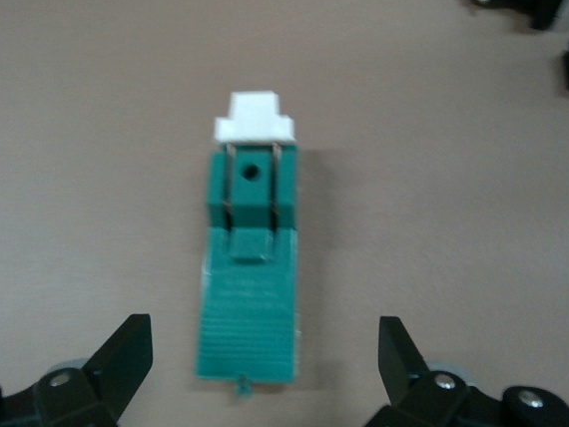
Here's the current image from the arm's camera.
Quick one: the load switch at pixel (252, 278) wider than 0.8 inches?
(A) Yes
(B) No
A
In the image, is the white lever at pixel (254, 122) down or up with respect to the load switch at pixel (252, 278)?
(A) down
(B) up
B
